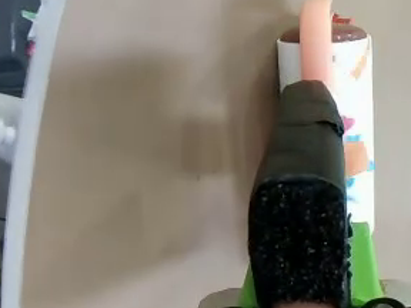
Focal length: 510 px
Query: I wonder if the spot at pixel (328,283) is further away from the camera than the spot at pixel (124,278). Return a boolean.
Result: False
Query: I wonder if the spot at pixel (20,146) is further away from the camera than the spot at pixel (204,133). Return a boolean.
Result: False
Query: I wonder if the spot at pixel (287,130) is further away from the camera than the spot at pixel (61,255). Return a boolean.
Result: False
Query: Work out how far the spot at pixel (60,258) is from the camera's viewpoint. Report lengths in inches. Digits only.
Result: 6.9
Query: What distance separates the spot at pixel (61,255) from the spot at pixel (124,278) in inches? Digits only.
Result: 1.3
